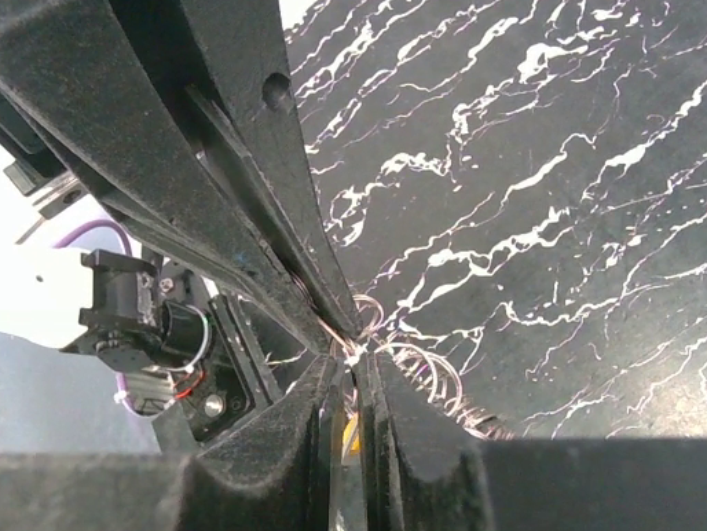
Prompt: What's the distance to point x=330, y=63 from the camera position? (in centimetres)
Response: 58.1 centimetres.

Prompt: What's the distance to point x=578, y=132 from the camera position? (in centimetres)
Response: 43.4 centimetres.

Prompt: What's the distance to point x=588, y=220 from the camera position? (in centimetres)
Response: 40.8 centimetres.

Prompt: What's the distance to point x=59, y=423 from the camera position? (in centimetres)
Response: 59.7 centimetres.

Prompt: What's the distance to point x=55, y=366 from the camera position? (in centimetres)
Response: 63.0 centimetres.

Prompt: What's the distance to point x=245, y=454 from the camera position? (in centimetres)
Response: 7.6 centimetres.

